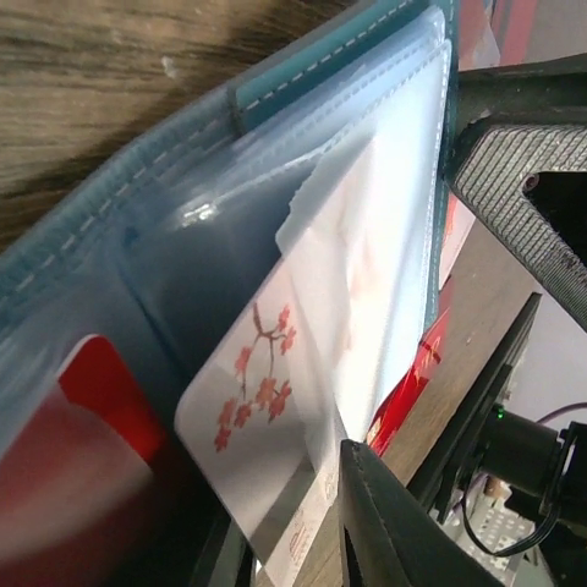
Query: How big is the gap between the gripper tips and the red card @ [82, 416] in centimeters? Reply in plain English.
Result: Measured at the fingertips, my distance to the red card @ [82, 416] is 5.1 cm.
